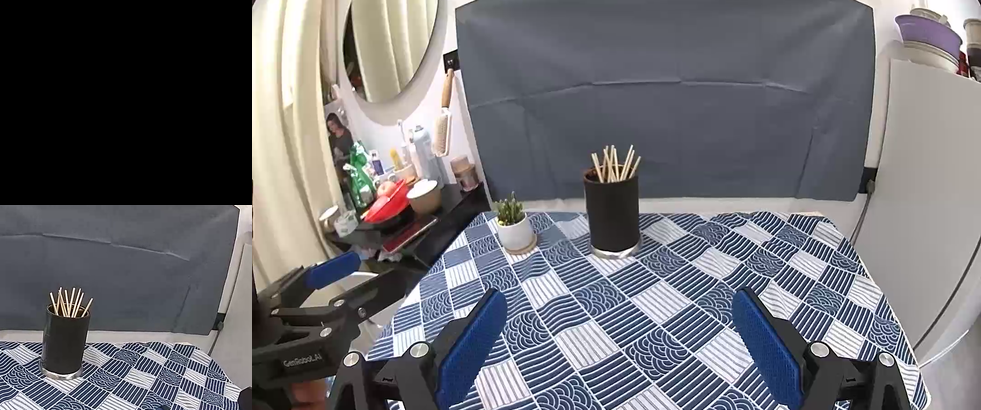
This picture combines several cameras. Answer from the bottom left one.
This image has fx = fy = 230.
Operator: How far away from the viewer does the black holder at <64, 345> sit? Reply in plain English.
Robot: The camera depth at the black holder at <64, 345> is 49.7 cm.
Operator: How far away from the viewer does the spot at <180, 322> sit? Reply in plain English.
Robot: The camera depth at the spot at <180, 322> is 95.5 cm.
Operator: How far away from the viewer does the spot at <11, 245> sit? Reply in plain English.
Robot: The camera depth at the spot at <11, 245> is 57.2 cm.
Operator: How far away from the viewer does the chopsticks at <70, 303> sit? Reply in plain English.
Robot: The camera depth at the chopsticks at <70, 303> is 56.3 cm.
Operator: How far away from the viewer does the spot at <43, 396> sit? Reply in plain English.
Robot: The camera depth at the spot at <43, 396> is 44.4 cm.
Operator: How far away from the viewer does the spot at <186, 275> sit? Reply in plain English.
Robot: The camera depth at the spot at <186, 275> is 87.5 cm.
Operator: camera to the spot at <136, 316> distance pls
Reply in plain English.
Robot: In camera coordinates, the spot at <136, 316> has a depth of 84.8 cm.
